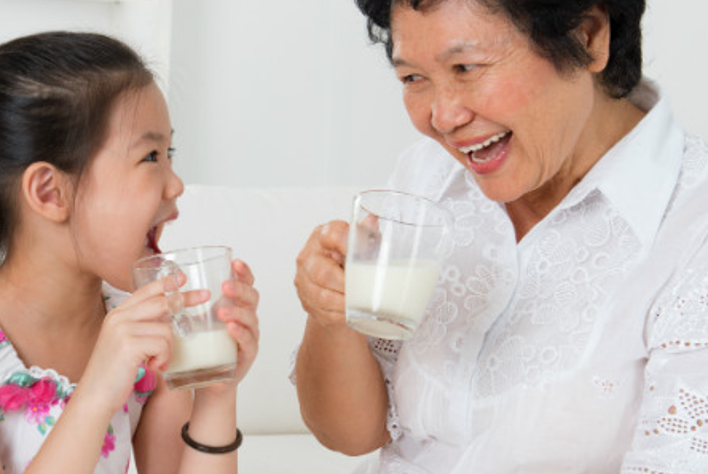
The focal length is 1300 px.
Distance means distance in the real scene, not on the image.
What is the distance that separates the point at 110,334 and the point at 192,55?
121 inches

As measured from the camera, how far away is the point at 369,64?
378cm

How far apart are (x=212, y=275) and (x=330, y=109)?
2942mm

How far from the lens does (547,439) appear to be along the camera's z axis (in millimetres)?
1334

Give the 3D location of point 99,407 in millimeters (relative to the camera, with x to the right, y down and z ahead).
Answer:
(-219, 147, 1104)

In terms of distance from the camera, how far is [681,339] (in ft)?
4.09

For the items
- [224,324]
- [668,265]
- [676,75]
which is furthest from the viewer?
[676,75]

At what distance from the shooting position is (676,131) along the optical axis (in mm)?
1413

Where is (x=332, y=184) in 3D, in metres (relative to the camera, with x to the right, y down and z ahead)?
(-0.07, -0.16, 4.03)

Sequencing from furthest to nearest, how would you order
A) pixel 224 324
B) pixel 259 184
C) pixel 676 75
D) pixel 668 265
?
pixel 259 184, pixel 676 75, pixel 668 265, pixel 224 324

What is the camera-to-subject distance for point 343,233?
4.09 feet

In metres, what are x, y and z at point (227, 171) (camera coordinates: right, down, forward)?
(-0.41, -0.21, 4.13)

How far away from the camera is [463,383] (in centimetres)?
141

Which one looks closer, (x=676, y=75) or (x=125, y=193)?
(x=125, y=193)

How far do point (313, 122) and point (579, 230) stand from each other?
2.70 metres

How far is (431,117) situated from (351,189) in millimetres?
1386

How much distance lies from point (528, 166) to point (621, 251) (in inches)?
5.1

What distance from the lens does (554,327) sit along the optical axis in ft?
4.43

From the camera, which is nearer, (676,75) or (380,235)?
(380,235)

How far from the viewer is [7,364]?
1.25m

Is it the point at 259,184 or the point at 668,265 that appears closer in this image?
the point at 668,265

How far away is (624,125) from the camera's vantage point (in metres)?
1.46

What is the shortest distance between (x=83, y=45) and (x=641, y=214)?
61cm
